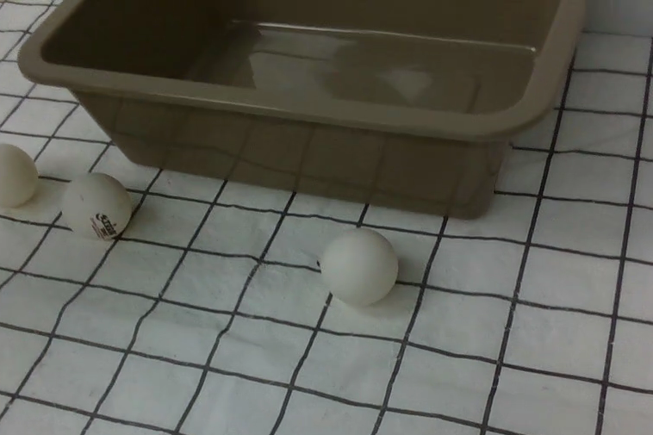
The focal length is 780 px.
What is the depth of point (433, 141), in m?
0.382
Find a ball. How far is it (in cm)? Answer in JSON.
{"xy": [361, 257], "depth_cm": 39.2}
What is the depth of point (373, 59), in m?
0.553
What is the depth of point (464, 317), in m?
0.400
